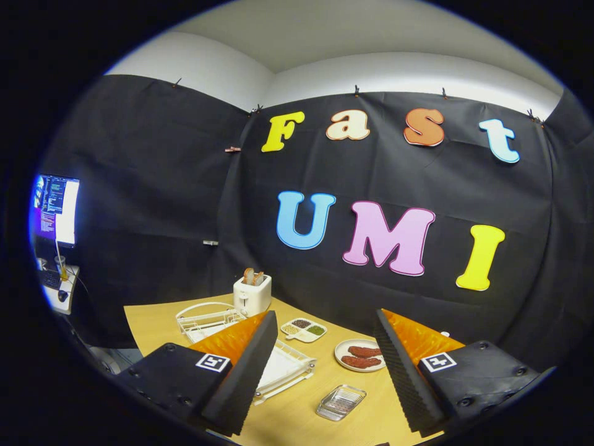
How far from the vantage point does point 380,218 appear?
2.557 feet

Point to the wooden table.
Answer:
(300,421)

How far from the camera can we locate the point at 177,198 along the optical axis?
108.5 centimetres

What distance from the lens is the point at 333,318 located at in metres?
0.85

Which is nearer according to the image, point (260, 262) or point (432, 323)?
point (432, 323)

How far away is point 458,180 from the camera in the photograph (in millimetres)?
610

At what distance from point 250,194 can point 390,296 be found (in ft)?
3.23

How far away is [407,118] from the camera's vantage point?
2.388ft

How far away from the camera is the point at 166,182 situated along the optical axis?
101.9cm

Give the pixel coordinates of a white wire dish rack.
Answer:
[208,317]

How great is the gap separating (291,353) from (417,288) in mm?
558

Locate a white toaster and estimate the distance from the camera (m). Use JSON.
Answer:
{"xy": [251, 295], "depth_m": 0.724}

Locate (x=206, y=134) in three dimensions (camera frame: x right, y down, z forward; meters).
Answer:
(-0.649, -0.698, 1.184)

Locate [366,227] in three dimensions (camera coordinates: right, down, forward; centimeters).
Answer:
(28.8, 2.1, 80.7)

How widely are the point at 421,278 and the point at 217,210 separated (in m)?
1.26

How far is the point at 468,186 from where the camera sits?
585 millimetres

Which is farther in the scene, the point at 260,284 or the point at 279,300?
the point at 279,300

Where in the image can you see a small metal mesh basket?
[341,402]

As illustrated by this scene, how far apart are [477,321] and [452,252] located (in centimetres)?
39.7

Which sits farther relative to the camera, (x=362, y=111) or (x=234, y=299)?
(x=362, y=111)

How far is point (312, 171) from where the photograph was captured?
3.216 feet
